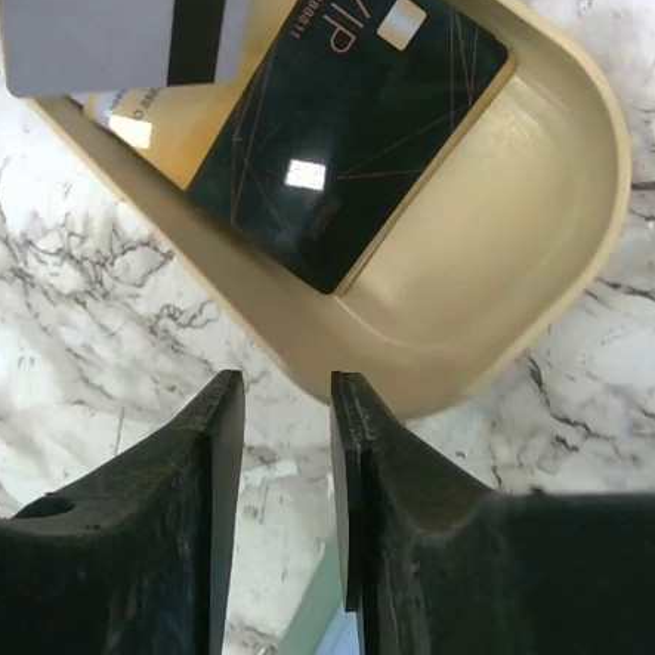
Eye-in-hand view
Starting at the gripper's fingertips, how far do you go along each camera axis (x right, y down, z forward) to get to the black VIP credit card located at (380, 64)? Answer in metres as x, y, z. (0.023, -0.082, 0.020)
